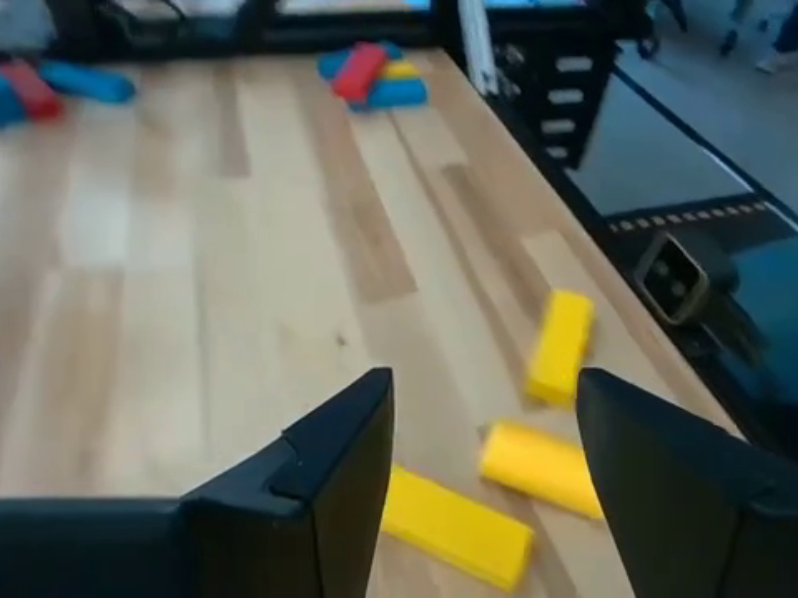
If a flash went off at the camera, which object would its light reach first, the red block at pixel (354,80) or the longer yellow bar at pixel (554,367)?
the longer yellow bar

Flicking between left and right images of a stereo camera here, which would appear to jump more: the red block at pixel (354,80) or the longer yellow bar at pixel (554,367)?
the longer yellow bar

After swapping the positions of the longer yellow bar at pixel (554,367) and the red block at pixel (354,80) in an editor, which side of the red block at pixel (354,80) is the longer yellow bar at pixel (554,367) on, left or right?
left

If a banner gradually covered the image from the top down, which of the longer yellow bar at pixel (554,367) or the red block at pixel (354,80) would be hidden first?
the red block

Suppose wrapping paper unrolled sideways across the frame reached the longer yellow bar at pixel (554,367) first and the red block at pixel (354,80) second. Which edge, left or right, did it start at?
right

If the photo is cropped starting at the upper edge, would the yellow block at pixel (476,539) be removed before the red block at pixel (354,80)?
no

